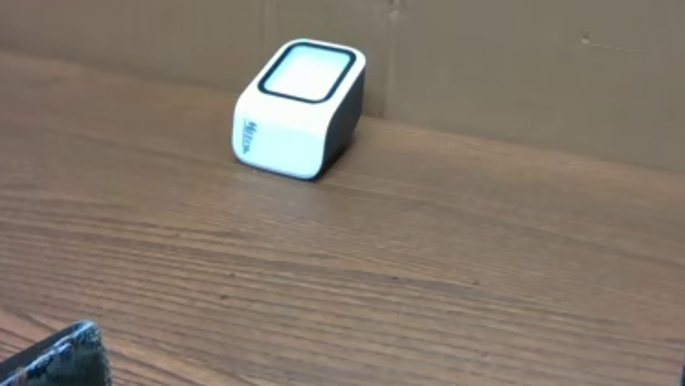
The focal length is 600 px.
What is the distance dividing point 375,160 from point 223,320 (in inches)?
9.52

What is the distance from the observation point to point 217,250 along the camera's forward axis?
0.44 m

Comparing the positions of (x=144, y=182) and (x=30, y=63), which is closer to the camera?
(x=144, y=182)

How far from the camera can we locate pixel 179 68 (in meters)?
0.73

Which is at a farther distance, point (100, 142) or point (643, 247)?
point (100, 142)

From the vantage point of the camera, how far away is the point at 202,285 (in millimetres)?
403

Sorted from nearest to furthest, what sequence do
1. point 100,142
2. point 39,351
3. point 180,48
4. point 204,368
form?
1. point 39,351
2. point 204,368
3. point 100,142
4. point 180,48

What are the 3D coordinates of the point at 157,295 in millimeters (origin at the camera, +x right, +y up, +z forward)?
(-116, -63, 394)

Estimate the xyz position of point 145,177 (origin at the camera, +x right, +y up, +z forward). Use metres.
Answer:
(-0.165, 0.015, 0.521)

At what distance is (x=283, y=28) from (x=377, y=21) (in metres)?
0.11

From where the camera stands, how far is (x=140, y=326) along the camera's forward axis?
1.214 feet

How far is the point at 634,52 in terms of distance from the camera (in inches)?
21.26

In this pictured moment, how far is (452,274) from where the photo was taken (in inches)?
16.63

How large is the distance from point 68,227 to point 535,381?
339mm

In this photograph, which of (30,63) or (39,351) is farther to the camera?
(30,63)

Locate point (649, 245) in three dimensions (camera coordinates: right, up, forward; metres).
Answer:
(0.245, -0.042, 0.461)

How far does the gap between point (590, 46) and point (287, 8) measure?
321 mm

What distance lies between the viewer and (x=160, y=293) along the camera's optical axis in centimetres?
39.6

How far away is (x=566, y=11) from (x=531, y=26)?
3.6 centimetres

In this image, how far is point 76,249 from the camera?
1.422 feet

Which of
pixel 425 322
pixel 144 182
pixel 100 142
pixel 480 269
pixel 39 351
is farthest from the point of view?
pixel 100 142

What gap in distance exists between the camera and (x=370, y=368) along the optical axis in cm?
34.7

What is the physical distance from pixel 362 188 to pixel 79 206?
0.22 meters
